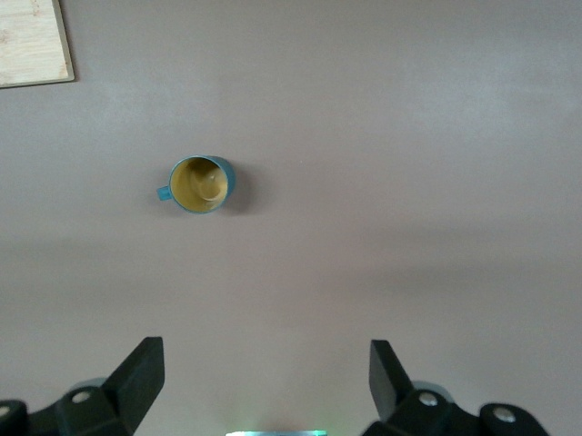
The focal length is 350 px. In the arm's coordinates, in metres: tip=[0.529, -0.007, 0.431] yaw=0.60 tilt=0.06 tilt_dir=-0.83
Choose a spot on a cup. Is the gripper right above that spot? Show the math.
Cup: at (203, 181)
Going straight down, the gripper lands at: (282, 211)
Gap right in the picture ≈ -0.126 m
Gap up in the picture ≈ 0.051 m
Picture right, in the arm's axes = (cos(yaw), sin(yaw)) = (cos(0.60), sin(0.60)) = (0.825, 0.565)
Picture up, in the arm's axes = (-sin(yaw), cos(yaw)) = (-0.565, 0.825)
Move = gap right × picture right + gap up × picture up = -0.126 × (0.825, 0.565) + 0.051 × (-0.565, 0.825) = (-0.133, -0.029) m
Target = tip + move = (0.529, -0.007) + (-0.133, -0.029) = (0.396, -0.036) m
Distance to move = √((-0.133)² + (-0.029)²) = 0.136 m
Lined up (within 0.02 m)? 0.136 ≥ 0.02, so no
